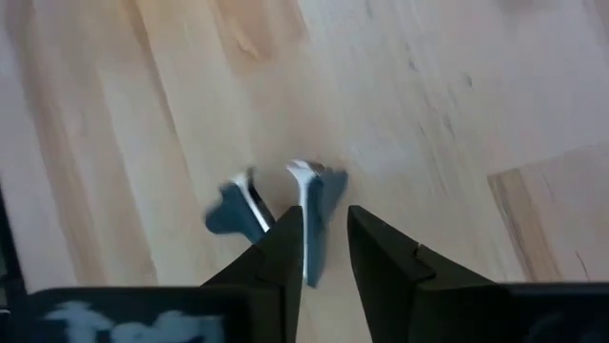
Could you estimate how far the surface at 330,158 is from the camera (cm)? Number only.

13.9

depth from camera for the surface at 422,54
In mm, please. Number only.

120

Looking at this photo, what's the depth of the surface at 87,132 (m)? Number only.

0.203

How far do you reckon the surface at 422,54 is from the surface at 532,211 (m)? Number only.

0.071

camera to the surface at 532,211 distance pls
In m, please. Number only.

0.112

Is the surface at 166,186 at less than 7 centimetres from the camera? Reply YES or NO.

NO

